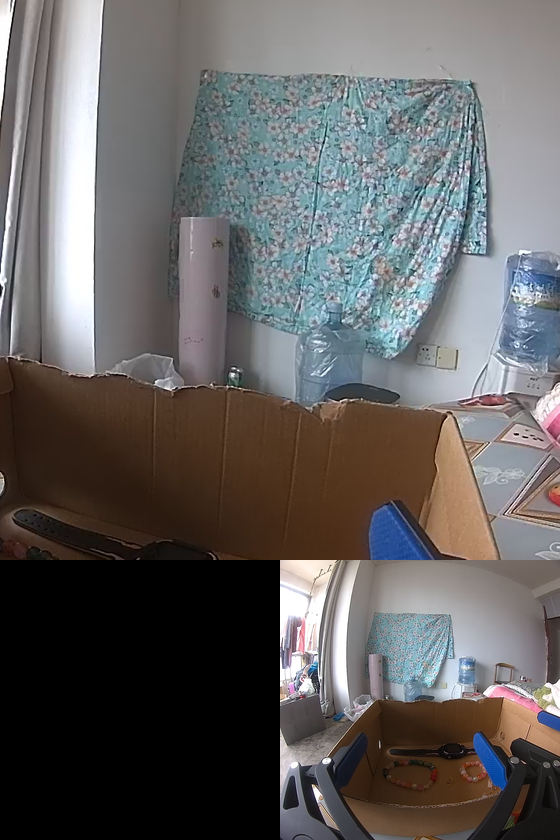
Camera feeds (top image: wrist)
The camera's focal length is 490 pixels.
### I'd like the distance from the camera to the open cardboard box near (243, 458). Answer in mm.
316 mm

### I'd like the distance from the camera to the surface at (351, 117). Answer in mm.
2401 mm

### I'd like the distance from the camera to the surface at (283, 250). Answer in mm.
2541 mm

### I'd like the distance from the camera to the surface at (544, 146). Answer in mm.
2109 mm

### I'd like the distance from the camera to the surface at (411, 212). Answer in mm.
2343 mm

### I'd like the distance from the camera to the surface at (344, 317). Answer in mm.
2455 mm

